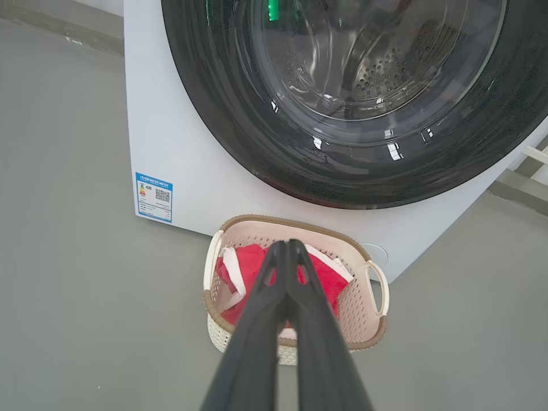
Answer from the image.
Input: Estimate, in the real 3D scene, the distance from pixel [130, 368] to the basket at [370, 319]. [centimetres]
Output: 35.6
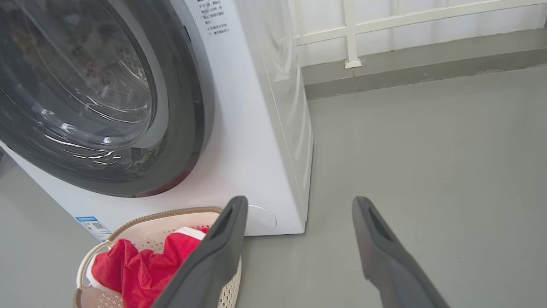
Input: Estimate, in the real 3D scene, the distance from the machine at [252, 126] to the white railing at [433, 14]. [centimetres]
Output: 92.4
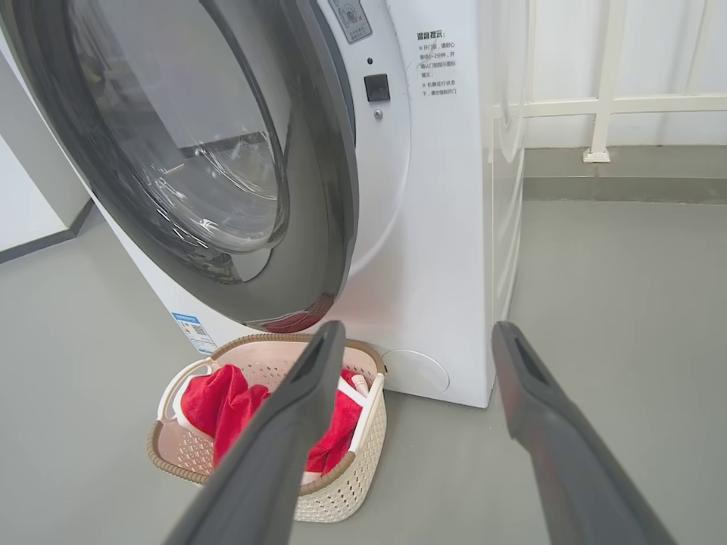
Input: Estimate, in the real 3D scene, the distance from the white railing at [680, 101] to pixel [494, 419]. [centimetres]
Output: 87.0
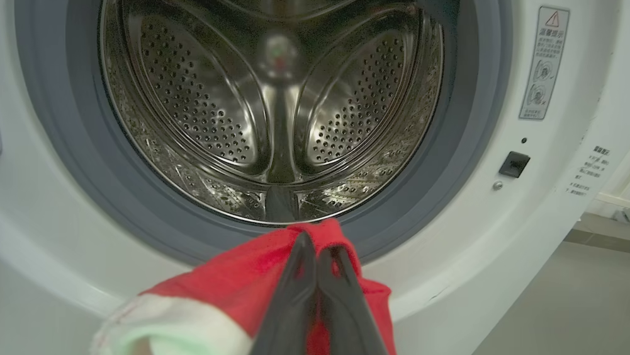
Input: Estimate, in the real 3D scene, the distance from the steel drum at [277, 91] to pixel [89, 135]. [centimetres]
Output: 31.7
